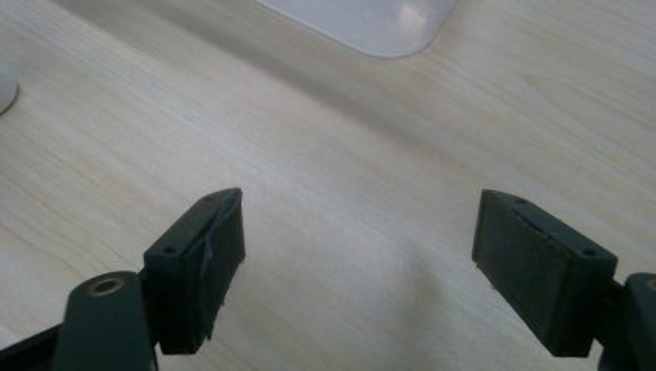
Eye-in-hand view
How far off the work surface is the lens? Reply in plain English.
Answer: The camera is 12.3 centimeters above the work surface.
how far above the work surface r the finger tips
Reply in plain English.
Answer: The tool tip's height over the work surface is 1.7 centimeters.
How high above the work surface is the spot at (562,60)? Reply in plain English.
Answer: Relative to the work surface, the height of the spot at (562,60) is 0.0 centimeters.
